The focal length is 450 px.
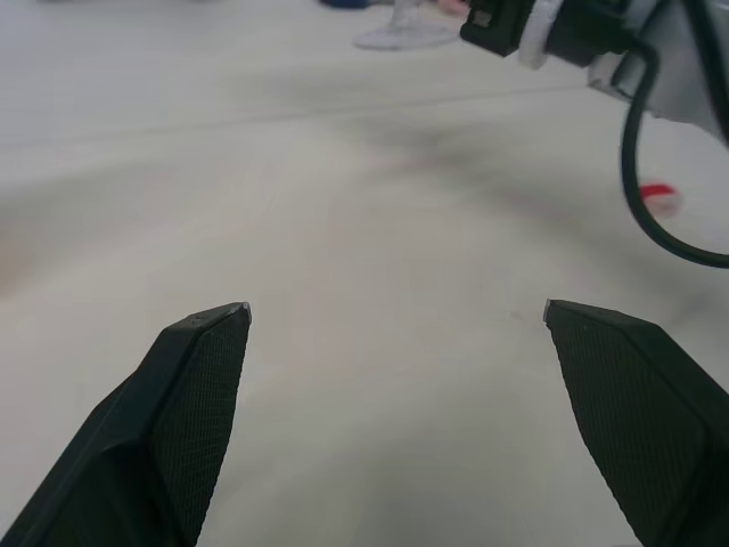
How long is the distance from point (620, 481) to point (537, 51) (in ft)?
0.672

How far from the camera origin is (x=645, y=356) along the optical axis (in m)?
0.070

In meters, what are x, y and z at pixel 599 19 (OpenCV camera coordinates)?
(0.104, -0.115, 0.199)

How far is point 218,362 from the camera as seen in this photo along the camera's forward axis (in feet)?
0.269

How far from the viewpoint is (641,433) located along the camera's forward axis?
6.9 cm

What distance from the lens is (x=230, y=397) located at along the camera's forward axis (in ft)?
0.290

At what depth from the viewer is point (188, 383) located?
6.8 centimetres

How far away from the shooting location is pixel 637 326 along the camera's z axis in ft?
0.250

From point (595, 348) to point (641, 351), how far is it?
1.3cm

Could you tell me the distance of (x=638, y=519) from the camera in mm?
69

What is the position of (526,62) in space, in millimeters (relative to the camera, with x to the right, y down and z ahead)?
(79, -106, 221)

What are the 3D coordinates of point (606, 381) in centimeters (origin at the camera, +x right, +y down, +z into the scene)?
(4.2, 1.9, 7.9)

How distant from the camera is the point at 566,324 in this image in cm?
9.6

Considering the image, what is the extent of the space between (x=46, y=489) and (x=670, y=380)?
0.280ft

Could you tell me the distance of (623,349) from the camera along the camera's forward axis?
74 millimetres

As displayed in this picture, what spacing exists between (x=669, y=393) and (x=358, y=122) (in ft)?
1.070
